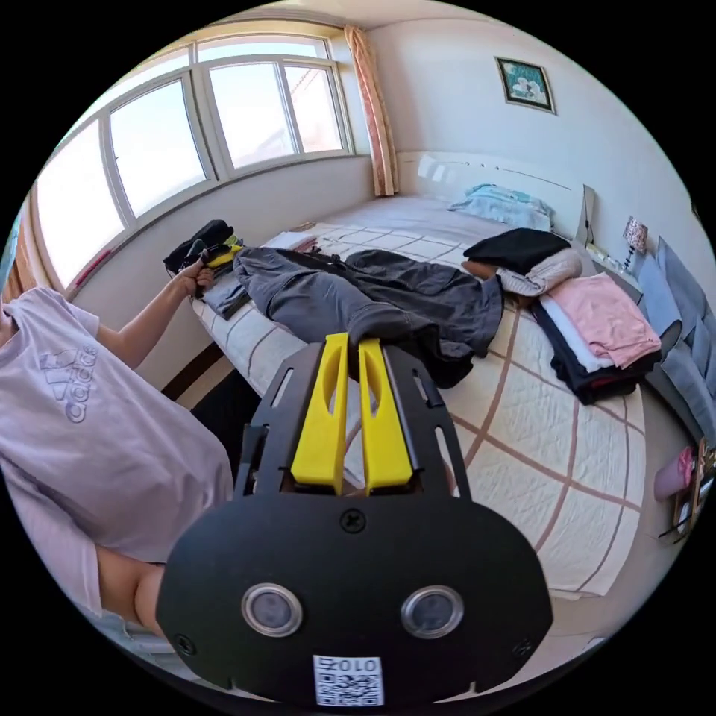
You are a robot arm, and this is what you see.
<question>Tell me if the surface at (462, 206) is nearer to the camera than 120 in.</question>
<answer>Yes</answer>
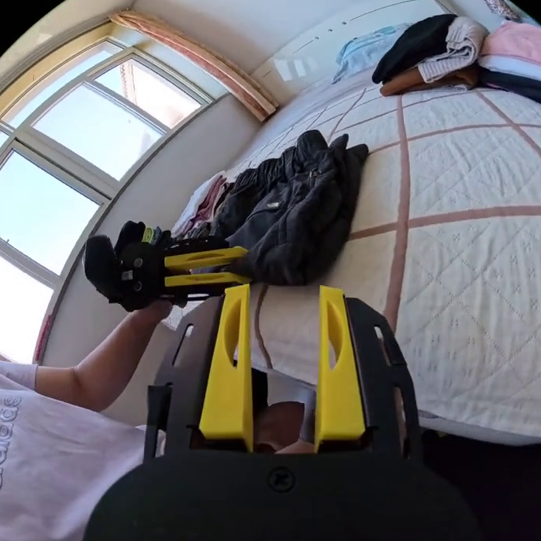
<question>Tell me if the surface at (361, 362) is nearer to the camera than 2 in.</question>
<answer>No</answer>
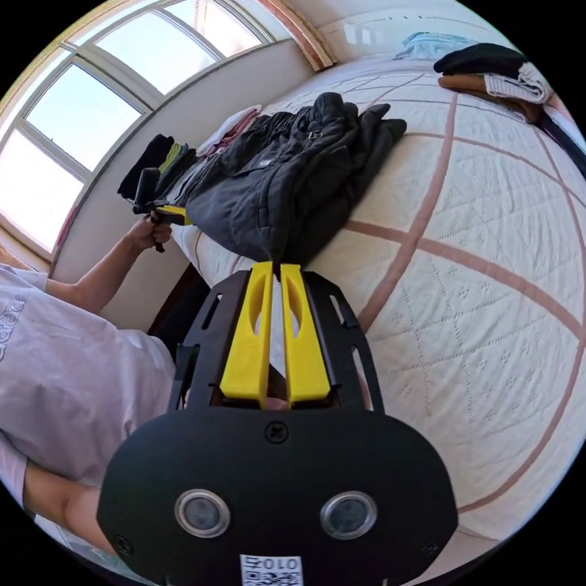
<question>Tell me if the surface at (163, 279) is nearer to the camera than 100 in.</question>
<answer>Yes</answer>
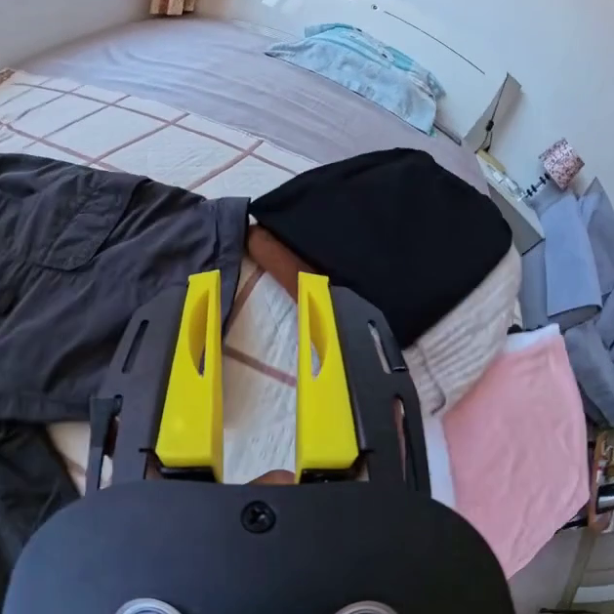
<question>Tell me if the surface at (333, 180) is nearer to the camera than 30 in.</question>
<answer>Yes</answer>
